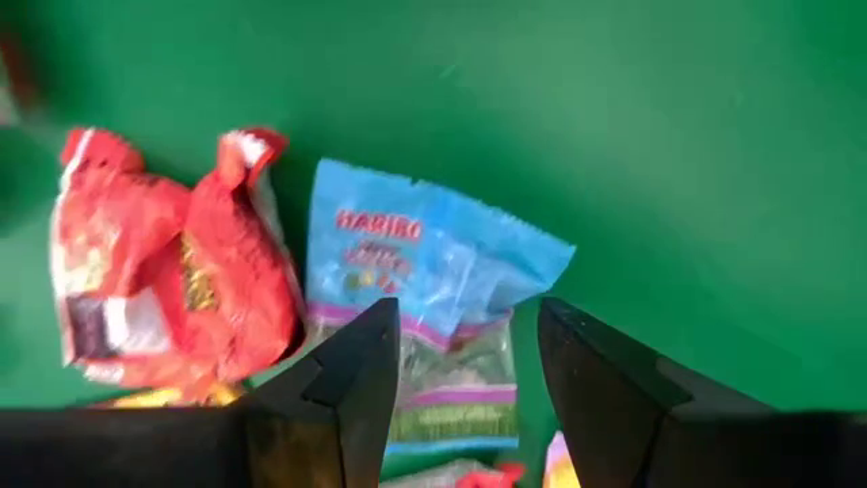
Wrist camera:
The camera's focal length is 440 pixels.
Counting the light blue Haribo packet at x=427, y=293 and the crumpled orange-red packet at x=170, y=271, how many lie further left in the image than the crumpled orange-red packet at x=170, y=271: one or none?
None.
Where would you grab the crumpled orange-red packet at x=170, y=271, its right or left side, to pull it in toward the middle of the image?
Right.
